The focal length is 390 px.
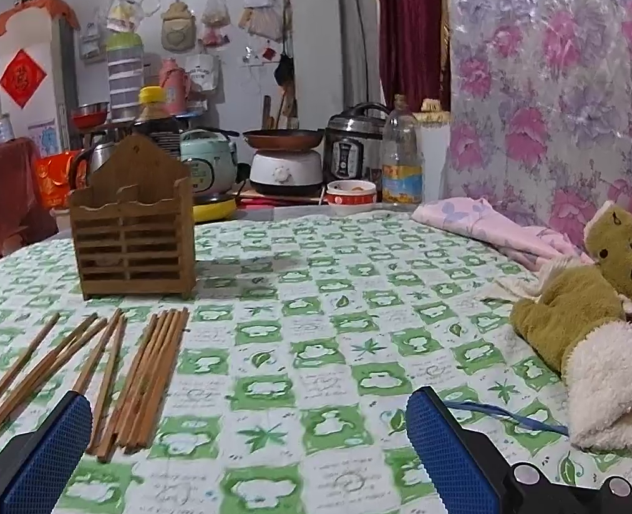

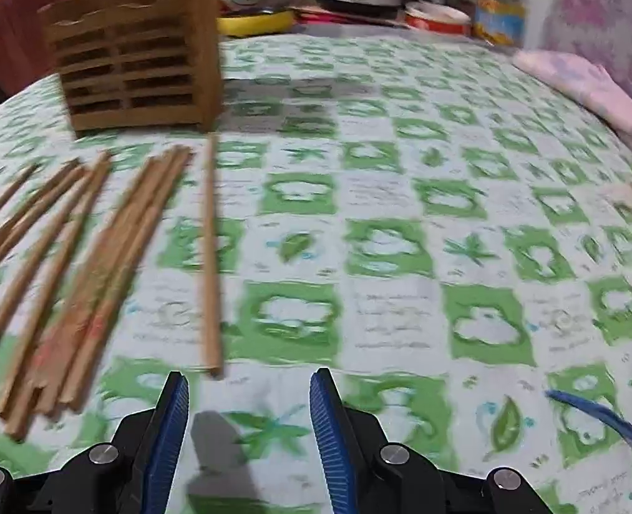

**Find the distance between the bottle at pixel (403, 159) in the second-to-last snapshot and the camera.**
0.919m.

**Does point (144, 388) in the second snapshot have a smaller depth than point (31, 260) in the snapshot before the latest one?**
Yes.

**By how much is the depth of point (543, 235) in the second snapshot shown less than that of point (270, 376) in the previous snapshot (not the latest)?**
0.076m.

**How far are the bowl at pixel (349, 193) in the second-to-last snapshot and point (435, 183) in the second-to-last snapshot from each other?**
0.309m.

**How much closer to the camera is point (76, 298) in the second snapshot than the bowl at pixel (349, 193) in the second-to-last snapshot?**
0.713m.

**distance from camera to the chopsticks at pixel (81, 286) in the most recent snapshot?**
0.165m.

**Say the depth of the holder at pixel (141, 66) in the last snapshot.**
0.263m.

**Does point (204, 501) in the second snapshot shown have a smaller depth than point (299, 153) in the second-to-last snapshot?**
Yes.

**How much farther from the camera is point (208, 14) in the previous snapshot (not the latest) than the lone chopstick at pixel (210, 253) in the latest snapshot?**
2.036m.

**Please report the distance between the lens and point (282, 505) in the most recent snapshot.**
0.102m.

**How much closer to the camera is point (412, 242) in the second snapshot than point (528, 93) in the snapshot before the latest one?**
0.367m.

